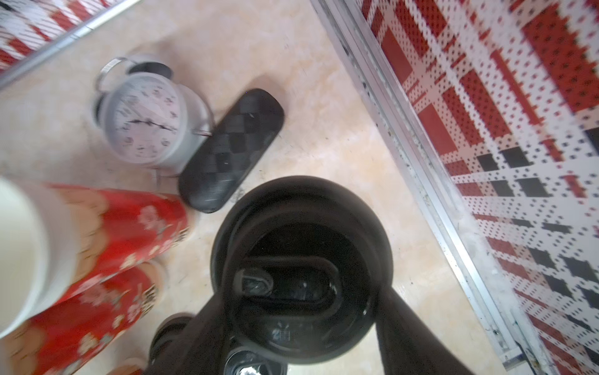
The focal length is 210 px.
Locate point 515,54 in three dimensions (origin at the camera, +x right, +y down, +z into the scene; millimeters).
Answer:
(172, -97, 168)

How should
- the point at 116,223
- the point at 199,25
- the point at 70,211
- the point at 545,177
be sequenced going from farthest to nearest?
the point at 199,25
the point at 545,177
the point at 116,223
the point at 70,211

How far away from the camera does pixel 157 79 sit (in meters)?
0.241

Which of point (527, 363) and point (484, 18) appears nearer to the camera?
point (484, 18)

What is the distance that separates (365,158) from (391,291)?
198 mm

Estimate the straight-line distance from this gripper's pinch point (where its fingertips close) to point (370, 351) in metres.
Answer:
0.231

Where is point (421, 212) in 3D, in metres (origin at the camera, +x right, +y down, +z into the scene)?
(0.149, 0.033, 0.261)

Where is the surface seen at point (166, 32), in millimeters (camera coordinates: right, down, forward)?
(-194, -203, 300)

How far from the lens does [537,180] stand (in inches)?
7.75

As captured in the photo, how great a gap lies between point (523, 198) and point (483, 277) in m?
0.120

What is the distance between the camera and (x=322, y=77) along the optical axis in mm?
278

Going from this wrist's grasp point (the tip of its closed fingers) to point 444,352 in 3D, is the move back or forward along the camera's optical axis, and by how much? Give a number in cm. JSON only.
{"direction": "back", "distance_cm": 3.3}

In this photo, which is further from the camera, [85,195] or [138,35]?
[138,35]

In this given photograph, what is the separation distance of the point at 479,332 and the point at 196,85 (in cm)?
46.4

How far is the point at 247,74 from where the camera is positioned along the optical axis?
286 millimetres

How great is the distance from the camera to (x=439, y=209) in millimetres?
279

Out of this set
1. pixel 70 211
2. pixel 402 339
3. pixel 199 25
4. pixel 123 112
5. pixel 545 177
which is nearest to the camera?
pixel 402 339

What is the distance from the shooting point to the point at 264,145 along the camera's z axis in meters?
0.256

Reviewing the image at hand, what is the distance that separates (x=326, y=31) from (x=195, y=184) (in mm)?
251

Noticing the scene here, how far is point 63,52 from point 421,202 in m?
0.550

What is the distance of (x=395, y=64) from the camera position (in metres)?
0.310

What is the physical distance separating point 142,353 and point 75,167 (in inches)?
10.28

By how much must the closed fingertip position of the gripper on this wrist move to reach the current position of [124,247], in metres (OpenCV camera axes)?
(-0.140, -0.004, 0.069)

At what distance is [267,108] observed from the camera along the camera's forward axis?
248mm

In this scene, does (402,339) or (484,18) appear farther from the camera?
(484,18)

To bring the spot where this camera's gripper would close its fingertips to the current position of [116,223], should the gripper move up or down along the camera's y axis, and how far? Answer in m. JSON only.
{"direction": "up", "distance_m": 0.023}

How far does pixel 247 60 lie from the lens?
28.8cm
